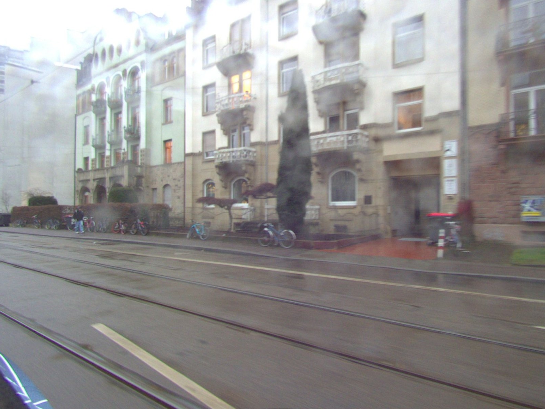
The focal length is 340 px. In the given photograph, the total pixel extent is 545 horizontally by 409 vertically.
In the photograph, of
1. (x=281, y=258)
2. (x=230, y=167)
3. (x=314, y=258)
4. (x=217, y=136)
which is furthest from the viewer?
(x=217, y=136)

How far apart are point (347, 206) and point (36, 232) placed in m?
23.7

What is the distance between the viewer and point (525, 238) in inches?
543

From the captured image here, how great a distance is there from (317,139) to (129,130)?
2108 cm

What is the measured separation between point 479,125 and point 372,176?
204 inches

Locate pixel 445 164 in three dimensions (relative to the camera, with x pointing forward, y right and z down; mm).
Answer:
(15376, 7937, -1787)

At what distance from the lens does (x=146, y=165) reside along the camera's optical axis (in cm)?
3011

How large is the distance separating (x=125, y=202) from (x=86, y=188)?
11901mm

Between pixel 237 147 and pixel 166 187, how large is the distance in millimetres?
7614

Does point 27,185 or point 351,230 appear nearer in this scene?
point 351,230

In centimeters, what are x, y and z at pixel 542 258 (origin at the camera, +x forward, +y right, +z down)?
(944, 768, 150)

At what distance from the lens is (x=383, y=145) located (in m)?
17.2

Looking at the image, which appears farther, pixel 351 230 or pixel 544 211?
pixel 351 230

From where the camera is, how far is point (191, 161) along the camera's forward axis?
1048 inches

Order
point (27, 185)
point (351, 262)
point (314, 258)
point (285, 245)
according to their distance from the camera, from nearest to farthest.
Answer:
point (351, 262)
point (314, 258)
point (285, 245)
point (27, 185)

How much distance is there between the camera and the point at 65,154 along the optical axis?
44.4 metres

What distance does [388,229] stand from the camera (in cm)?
1725

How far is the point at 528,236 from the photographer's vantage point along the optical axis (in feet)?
45.2

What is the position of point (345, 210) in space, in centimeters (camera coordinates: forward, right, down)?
(1825, 393, 30)

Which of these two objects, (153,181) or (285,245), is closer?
(285,245)

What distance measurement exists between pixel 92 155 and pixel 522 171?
121 feet

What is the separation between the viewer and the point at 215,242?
16.1 meters

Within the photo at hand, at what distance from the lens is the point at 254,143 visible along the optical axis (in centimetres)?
2249
